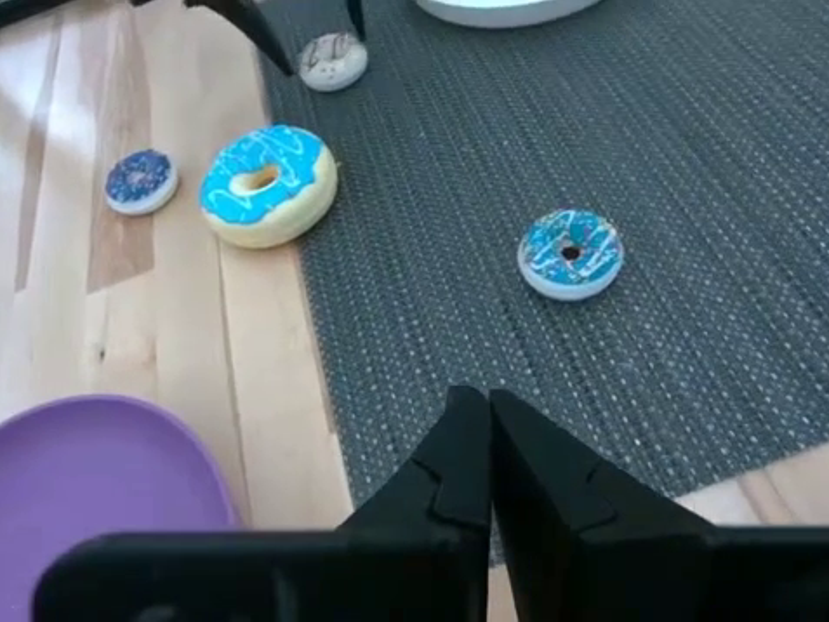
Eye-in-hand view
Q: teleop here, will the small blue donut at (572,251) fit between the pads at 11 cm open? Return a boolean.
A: True
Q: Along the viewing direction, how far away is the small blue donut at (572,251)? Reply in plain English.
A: 26.7 cm or so.
